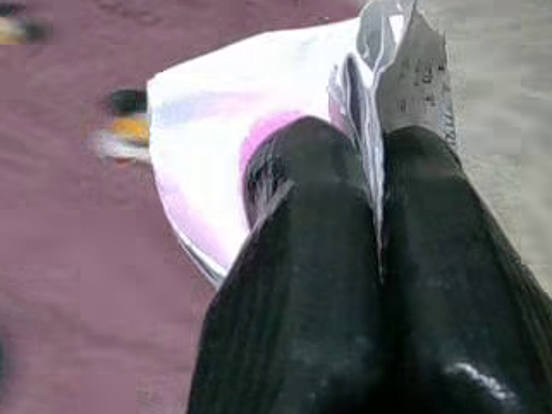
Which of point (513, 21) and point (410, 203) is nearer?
point (410, 203)

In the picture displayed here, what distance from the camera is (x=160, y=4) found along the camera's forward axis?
2.849 feet

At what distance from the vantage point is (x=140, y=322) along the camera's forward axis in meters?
0.52

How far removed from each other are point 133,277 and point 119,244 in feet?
0.13

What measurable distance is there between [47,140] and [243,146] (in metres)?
0.62

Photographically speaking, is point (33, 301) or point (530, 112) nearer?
point (33, 301)

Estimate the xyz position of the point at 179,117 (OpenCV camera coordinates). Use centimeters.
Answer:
(-1.9, -1.7, 13.5)

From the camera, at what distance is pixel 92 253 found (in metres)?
0.58

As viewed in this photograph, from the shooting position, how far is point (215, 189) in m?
0.12

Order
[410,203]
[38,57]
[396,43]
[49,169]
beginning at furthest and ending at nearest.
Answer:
1. [38,57]
2. [49,169]
3. [396,43]
4. [410,203]

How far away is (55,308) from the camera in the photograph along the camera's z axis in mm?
544

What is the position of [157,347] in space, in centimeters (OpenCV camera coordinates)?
(-8.2, 9.6, 50.1)

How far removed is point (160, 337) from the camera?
50.7 cm

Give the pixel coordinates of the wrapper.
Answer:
[269, 119]

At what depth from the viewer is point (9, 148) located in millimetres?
692

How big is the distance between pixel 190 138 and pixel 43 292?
1.517 feet

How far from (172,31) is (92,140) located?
0.20 m

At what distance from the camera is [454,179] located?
7.7 centimetres
